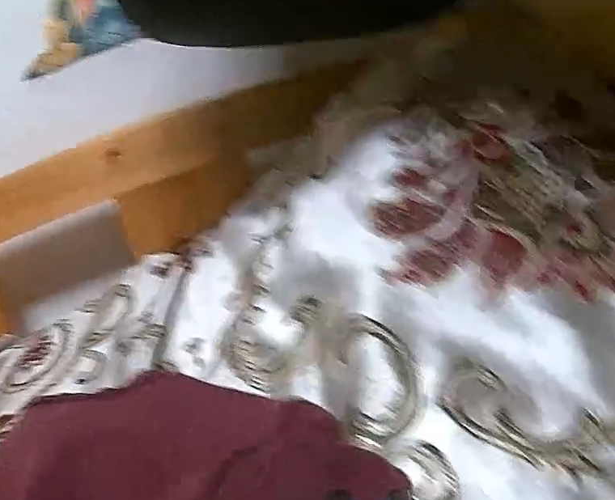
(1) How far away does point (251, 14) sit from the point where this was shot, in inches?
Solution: About 12.0 inches
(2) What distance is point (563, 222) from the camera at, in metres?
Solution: About 0.272 metres
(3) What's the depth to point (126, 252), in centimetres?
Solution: About 55.8 centimetres
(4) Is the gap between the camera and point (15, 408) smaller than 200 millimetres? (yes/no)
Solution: No
